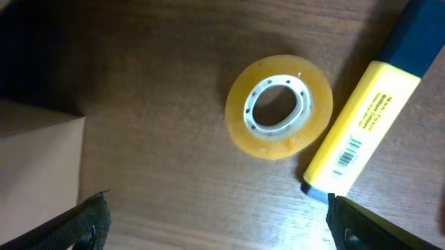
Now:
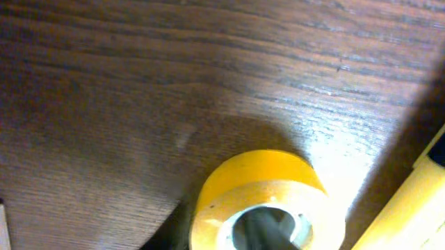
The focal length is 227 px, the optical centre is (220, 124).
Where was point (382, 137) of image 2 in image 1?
[341, 61]
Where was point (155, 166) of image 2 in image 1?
[191, 86]
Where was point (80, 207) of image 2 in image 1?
[135, 123]
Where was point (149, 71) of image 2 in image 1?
[192, 19]
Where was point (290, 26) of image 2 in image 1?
out of view
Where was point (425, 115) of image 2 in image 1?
[366, 44]
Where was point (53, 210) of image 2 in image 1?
[116, 125]
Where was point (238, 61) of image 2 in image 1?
[246, 11]
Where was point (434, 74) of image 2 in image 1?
[366, 16]
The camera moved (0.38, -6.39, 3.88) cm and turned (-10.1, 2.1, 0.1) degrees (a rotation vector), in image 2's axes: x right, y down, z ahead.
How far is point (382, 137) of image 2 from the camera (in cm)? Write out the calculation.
In image 1: (341, 61)
Lens distortion: small
Without the rotation = (341, 61) rotated by (10.1, -2.1, -0.1) degrees = (338, 17)
Parallax in y = 17 - 137 = -120 px
Pixels from centre = 17 - 124 = -107 px
Depth = (focal length * move down - pixels from centre * move ahead) / parallax = (227 * (-6.39) - (-107) * 3.88) / (-120) = (-1450.53 - (-415.16)) / (-120) = -1035.37 / (-120) = 8.6 cm
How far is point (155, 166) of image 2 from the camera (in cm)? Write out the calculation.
In image 1: (191, 86)
Lens distortion: small
Without the rotation = (191, 86) rotated by (10.1, -2.1, -0.1) degrees = (181, 43)
Parallax in y = 43 - 166 = -123 px
Pixels from centre = 43 - 124 = -81 px
Depth = (focal length * move down - pixels from centre * move ahead) / parallax = (227 * (-6.39) - (-81) * 3.88) / (-123) = (-1450.53 - (-314.28)) / (-123) = -1136.25 / (-123) = 9.2 cm
